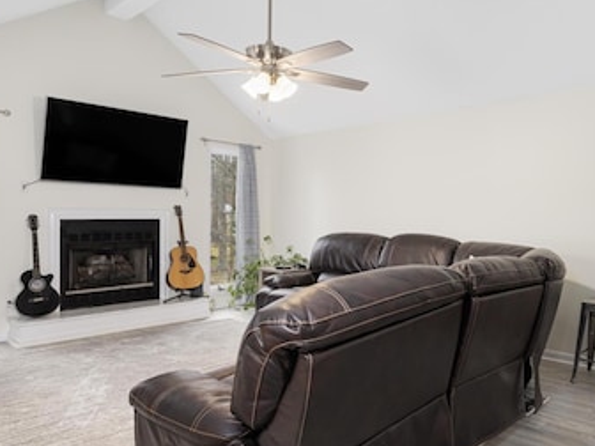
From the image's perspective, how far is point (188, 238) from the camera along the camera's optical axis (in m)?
6.30

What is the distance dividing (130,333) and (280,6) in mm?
3645

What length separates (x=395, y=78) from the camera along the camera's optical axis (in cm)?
476

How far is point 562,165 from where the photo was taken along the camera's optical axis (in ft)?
13.0

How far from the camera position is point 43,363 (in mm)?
4371

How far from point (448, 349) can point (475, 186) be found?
3.03m

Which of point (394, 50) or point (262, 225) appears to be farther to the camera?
point (262, 225)

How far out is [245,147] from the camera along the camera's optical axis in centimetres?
678

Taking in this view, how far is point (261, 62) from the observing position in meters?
2.93

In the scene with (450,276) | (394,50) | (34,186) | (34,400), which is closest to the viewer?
(450,276)

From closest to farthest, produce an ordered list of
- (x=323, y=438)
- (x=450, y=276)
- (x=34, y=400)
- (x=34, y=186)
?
1. (x=323, y=438)
2. (x=450, y=276)
3. (x=34, y=400)
4. (x=34, y=186)

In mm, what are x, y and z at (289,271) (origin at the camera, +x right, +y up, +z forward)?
(-40, -532, 5334)

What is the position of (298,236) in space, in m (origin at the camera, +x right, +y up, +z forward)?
(0.07, -0.18, 6.73)

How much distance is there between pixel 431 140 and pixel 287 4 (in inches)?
78.5

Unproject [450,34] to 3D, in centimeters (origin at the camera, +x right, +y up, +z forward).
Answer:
(133, 162, 391)

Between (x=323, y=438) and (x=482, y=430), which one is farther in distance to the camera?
(x=482, y=430)

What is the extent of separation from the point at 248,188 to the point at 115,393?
3.63 metres

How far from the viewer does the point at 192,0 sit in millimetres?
5187

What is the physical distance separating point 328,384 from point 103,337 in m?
4.32

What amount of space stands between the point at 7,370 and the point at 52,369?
317 mm

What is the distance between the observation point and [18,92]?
17.0ft

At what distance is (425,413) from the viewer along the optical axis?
205 cm

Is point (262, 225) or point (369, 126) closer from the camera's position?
point (369, 126)
